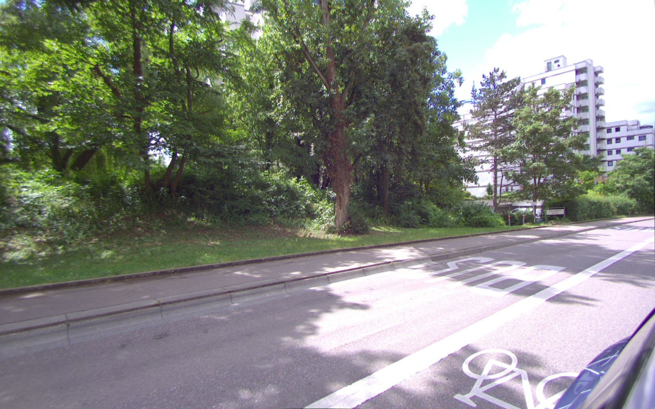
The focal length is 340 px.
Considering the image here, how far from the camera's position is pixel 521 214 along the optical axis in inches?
994

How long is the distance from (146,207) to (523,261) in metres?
12.0

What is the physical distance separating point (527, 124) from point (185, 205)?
22085 millimetres

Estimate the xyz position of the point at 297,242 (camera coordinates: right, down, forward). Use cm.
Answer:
(-76, 123, 1025)

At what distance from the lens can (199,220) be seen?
12.4m

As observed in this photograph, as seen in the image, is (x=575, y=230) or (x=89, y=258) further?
(x=575, y=230)

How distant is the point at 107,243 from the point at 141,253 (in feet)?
6.10

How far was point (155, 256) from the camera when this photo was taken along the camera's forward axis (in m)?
7.78

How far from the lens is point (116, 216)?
439 inches

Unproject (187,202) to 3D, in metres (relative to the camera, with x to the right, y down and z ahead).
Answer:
(-5.44, 0.09, 13.55)

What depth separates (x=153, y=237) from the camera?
34.0 ft

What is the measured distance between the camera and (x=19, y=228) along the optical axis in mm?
9366

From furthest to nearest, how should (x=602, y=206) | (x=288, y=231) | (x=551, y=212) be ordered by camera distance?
(x=602, y=206) → (x=551, y=212) → (x=288, y=231)

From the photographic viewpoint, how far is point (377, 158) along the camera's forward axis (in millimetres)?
13536

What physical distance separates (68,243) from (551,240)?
16.4 metres

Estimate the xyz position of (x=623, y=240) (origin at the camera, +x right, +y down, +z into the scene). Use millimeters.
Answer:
(11551, 1495, 13031)

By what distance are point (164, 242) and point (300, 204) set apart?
245 inches

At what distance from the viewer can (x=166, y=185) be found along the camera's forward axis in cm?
1373

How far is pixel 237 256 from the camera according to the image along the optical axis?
7.64m

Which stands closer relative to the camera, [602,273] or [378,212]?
[602,273]

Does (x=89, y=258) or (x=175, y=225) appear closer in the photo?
(x=89, y=258)

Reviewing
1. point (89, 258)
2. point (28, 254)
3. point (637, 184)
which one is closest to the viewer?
point (89, 258)

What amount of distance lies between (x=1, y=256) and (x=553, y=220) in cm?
2827
